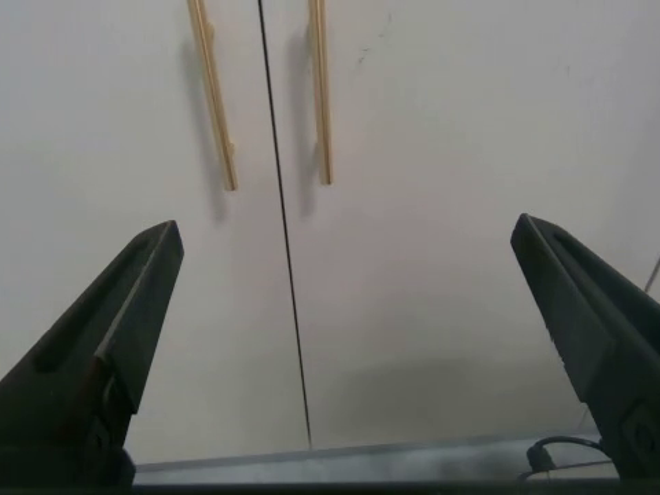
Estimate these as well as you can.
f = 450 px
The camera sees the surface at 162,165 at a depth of 0.38 m.
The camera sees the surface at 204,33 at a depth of 0.31 m.
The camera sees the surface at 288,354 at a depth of 0.54 m.
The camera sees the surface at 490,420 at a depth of 0.68 m.
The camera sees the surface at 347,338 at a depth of 0.53 m.
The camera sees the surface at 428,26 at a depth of 0.34 m.
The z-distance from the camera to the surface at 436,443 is 0.79 m.
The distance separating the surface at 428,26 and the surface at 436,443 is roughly 0.69 m.
